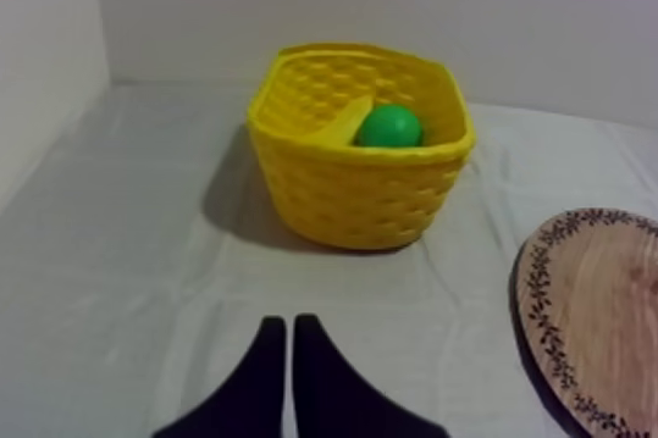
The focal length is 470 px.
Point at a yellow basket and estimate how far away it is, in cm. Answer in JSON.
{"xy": [363, 199], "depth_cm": 36.3}
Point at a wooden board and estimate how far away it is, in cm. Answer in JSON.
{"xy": [613, 322], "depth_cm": 31.7}
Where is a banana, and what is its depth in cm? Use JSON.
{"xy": [348, 125], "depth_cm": 52.0}
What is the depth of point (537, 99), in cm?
64.5
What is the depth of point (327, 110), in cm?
54.7
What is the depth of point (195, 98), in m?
0.662
